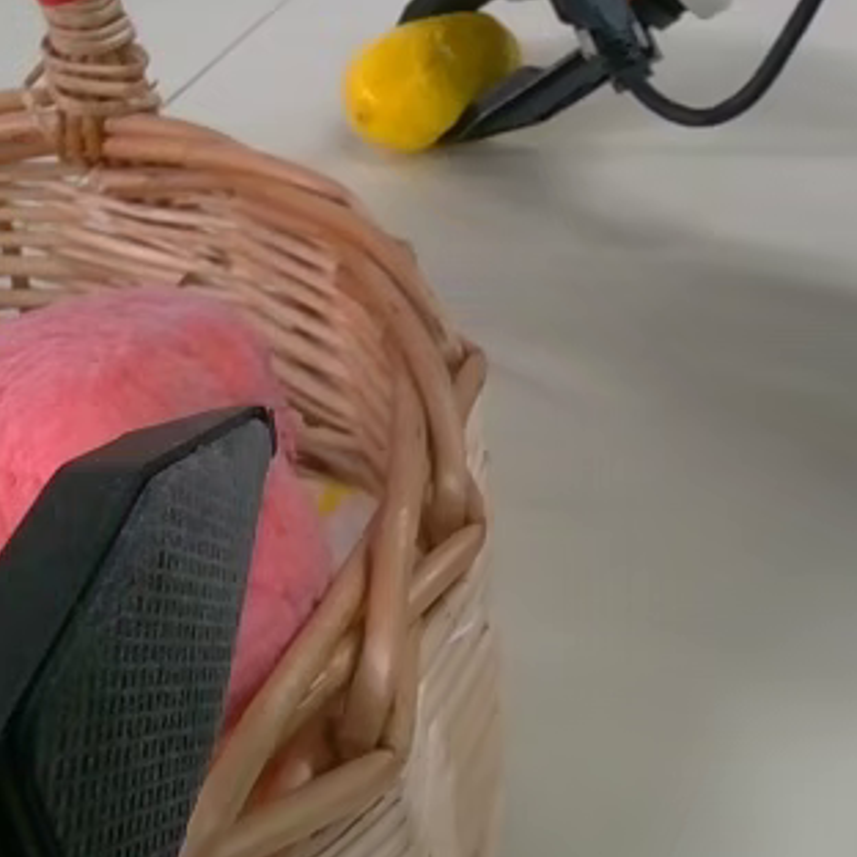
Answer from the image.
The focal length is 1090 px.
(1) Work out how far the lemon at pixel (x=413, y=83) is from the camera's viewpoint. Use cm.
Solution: approx. 39.3cm
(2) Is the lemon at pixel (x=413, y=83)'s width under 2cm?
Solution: no
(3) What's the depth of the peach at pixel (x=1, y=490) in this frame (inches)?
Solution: approx. 5.0in
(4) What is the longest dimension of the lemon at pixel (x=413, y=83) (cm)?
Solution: approx. 6.3cm
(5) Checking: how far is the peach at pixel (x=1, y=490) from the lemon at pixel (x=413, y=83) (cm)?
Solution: approx. 29.1cm
